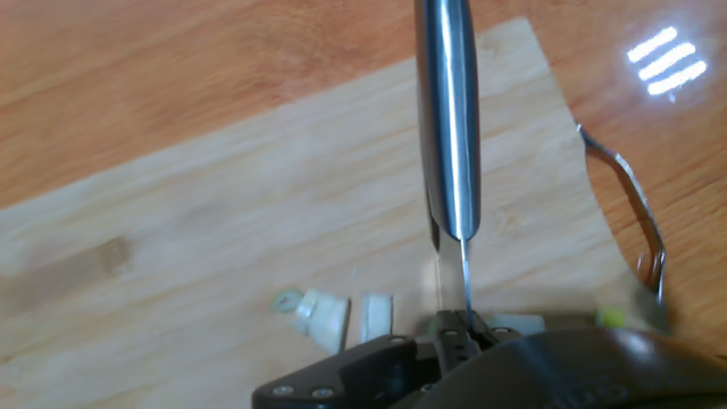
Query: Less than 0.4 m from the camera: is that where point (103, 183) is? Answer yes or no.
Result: yes
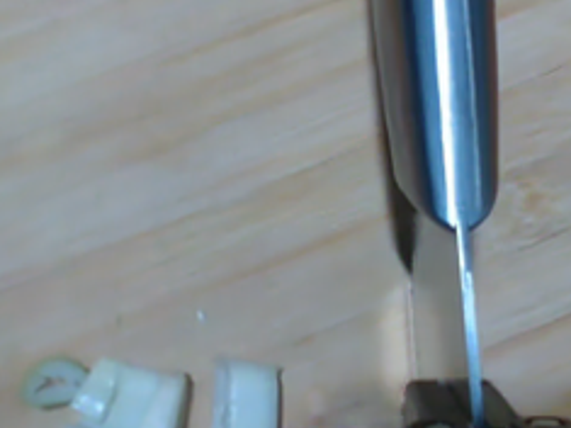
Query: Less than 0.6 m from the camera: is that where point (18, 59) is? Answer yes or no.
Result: yes
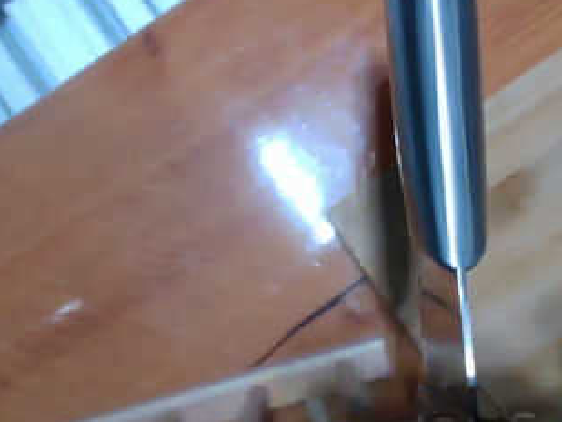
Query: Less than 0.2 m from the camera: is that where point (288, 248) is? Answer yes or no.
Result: no
